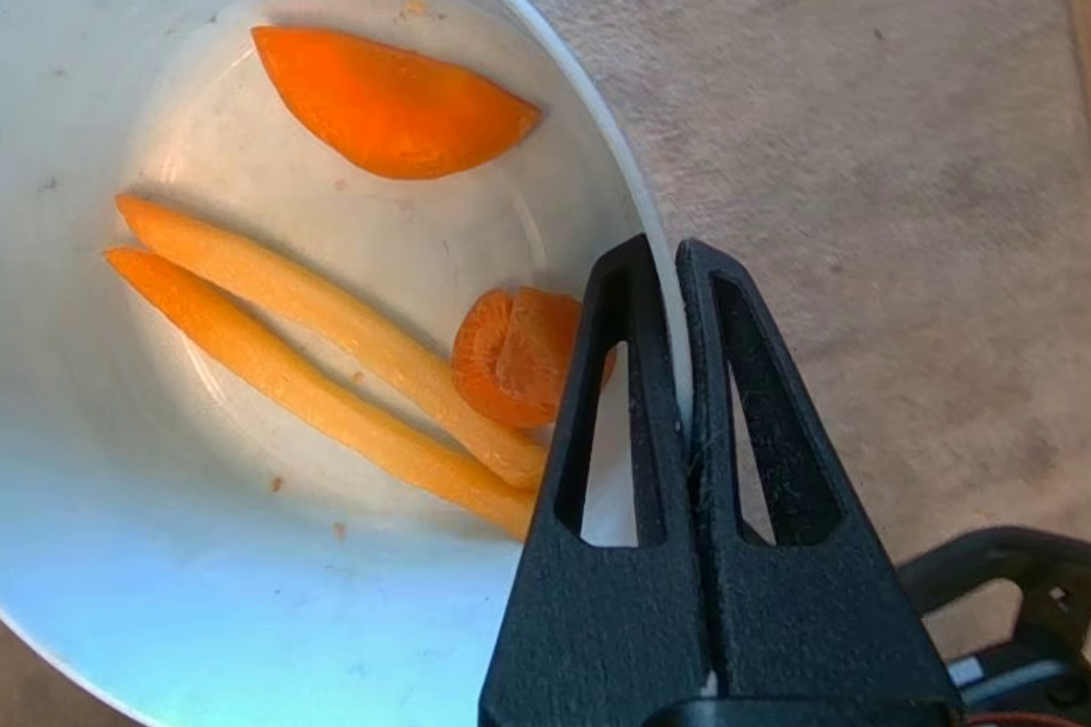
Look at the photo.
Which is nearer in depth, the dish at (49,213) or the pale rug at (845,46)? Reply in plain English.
The dish is the nearer one.
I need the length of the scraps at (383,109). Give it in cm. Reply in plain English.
Estimated 4.0 cm.
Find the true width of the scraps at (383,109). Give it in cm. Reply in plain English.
Probably around 2.0 cm.
